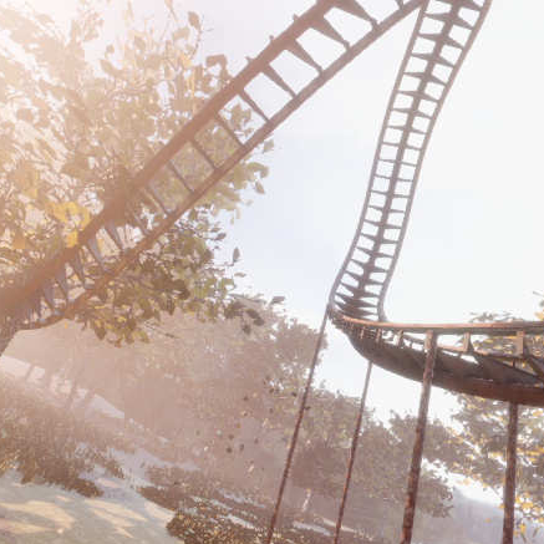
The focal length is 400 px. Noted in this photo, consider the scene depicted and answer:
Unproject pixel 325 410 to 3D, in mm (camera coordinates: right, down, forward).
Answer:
(9130, 24262, 72054)

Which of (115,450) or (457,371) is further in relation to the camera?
(115,450)

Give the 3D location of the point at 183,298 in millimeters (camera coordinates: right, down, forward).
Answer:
(-3255, 932, 14300)

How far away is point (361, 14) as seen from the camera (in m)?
10.1

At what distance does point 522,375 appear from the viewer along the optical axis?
26.2 ft

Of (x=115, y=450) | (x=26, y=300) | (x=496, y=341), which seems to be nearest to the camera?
(x=26, y=300)

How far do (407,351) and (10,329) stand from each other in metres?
13.7

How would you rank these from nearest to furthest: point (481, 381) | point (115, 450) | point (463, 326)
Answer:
point (463, 326), point (481, 381), point (115, 450)

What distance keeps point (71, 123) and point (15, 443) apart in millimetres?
21814

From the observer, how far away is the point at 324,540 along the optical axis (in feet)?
129

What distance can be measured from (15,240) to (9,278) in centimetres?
578

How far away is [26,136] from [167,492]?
40.9 meters

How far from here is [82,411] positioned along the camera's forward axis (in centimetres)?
6176

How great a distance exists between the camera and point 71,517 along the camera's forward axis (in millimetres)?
18612

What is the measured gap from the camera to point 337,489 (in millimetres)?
50435

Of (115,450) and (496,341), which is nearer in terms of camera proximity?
(496,341)

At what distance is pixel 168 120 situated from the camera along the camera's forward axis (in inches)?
623

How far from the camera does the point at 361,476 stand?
64398 mm

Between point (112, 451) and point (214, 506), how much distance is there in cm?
1839

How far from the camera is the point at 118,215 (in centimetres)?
1173

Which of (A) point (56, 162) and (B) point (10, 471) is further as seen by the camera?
(A) point (56, 162)

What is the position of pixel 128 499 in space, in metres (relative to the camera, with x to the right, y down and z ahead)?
(-9.59, 15.08, 26.33)

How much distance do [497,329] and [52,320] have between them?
1304cm
